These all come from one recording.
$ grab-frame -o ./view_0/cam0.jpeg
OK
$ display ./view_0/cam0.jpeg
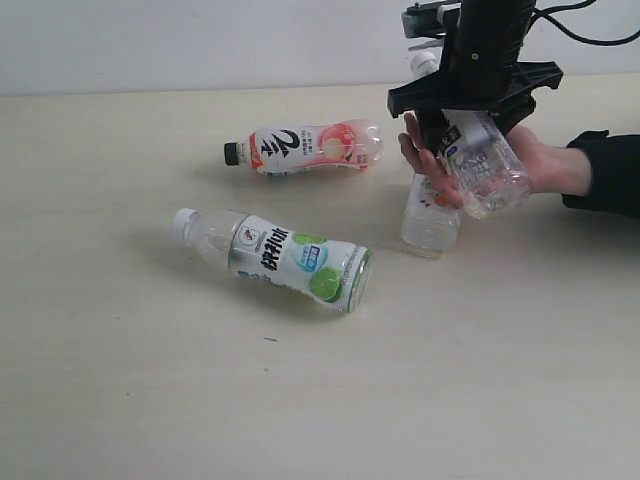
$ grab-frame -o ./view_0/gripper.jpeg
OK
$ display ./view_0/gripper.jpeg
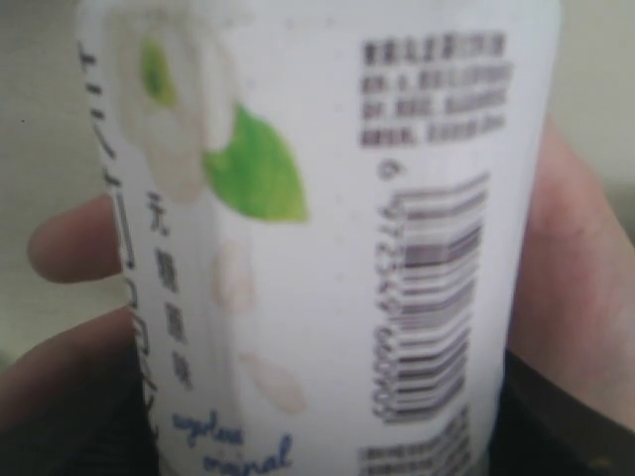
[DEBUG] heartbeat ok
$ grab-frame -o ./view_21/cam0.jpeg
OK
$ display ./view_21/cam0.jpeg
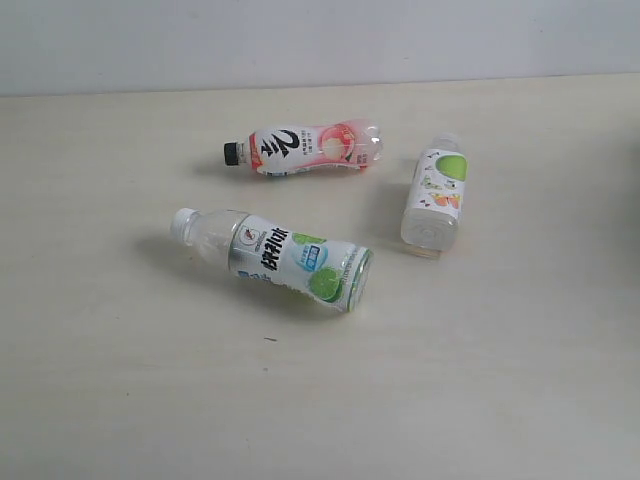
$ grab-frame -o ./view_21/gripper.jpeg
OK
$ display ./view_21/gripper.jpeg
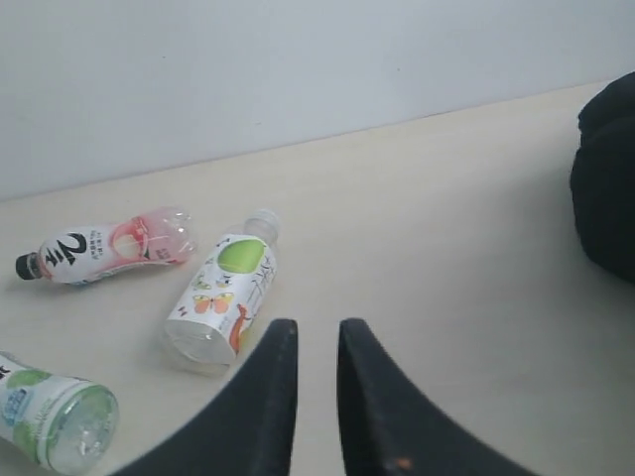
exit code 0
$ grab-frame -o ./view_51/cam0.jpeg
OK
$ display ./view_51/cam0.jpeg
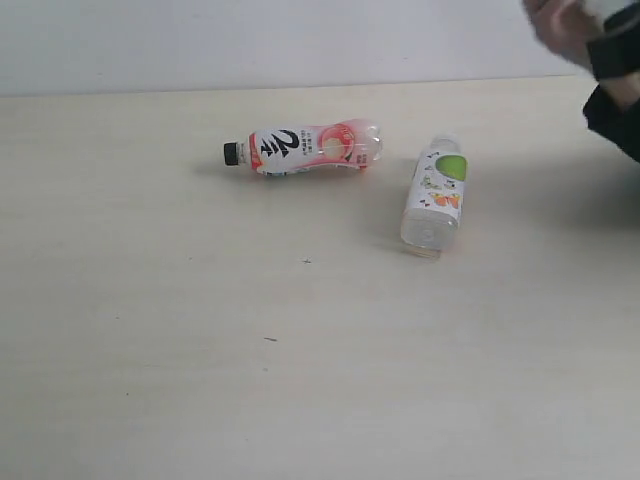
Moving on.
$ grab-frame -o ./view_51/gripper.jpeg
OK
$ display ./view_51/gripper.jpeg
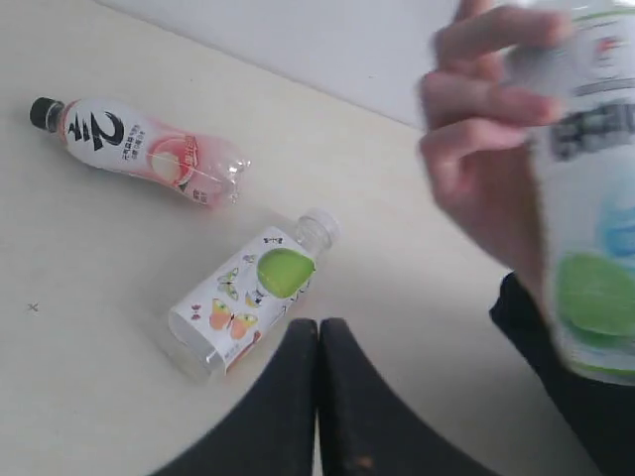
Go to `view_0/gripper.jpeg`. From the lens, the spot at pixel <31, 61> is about 20.2 centimetres away.
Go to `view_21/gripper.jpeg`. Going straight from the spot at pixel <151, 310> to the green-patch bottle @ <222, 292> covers 13.3 centimetres.
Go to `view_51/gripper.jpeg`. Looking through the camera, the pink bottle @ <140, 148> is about 44.8 centimetres away.
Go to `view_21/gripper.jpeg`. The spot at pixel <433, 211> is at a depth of 56.0 centimetres.
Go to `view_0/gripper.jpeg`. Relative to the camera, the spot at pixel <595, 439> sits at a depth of 6.3 centimetres.
